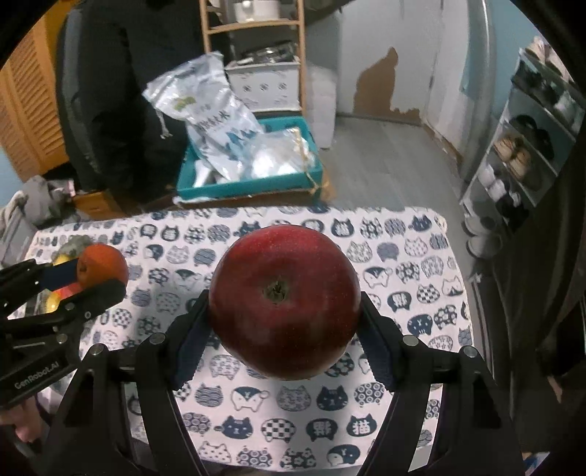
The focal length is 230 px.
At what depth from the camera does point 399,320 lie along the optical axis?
282mm

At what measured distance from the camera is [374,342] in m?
0.080

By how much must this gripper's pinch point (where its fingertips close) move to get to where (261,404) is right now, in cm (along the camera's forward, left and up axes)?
(9.7, 2.9, -17.4)

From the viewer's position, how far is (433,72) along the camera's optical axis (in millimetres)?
1002

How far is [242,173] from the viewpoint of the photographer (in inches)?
21.14

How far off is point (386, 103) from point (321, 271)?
5.599 feet

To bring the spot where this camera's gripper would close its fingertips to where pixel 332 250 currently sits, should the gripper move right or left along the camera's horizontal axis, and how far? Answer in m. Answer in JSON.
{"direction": "right", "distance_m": 0.020}

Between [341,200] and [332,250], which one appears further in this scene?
[341,200]

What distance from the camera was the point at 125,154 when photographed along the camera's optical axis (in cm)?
51.6

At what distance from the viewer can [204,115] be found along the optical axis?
0.476m

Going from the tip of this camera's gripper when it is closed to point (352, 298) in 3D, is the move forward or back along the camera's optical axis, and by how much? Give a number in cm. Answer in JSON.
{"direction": "back", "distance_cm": 4.0}

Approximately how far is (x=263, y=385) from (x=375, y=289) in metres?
0.213

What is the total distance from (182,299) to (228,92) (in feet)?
1.717

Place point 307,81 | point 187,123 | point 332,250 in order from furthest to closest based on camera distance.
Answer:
point 307,81 → point 187,123 → point 332,250

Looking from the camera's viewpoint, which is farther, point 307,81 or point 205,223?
point 307,81

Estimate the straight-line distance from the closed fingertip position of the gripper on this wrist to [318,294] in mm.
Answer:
51

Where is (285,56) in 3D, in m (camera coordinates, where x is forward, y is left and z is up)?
(0.585, -0.009, 0.610)

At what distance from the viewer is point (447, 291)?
27.9cm

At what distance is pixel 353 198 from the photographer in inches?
36.93

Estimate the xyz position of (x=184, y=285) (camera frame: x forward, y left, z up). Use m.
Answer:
(0.334, 0.158, -0.078)

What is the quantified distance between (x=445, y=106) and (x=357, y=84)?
0.653 metres

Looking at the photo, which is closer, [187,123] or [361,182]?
[187,123]

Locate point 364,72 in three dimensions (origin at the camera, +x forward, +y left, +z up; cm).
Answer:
(112.3, -53.0, 107.5)

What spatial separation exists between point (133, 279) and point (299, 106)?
65.3 centimetres

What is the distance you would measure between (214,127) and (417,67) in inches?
58.89

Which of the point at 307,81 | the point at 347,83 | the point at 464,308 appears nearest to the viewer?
the point at 464,308

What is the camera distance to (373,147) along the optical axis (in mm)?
1176
